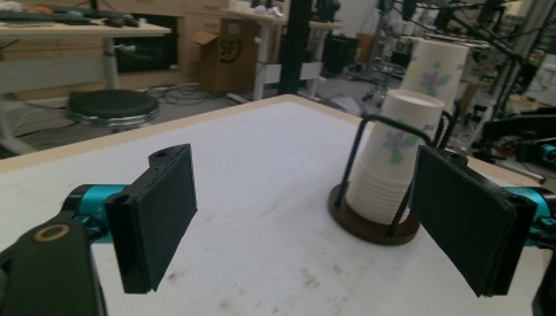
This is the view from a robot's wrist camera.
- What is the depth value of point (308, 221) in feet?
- 1.1 ft
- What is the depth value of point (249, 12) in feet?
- 7.3 ft
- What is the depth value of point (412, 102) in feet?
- 0.9 ft
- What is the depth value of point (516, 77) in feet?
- 4.8 ft
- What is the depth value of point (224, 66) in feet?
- 8.4 ft
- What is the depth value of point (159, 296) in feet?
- 0.7 ft
